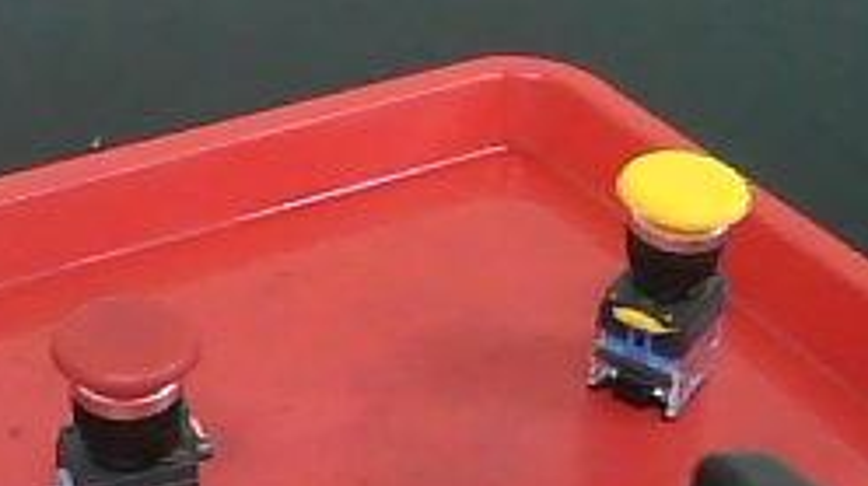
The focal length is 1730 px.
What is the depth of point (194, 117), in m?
0.70
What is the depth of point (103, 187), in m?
0.60
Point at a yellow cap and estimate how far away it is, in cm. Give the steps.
Location: (687, 194)
Opposite edges: (617, 194), (750, 194)
Apparent size = 750 - 617 = 133 px
Actual size ≈ 3.9 cm
Depth = focal length · actual size / apparent size = 1730 · 3.9 / 133 = 50.7 cm
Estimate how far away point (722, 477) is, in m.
0.12
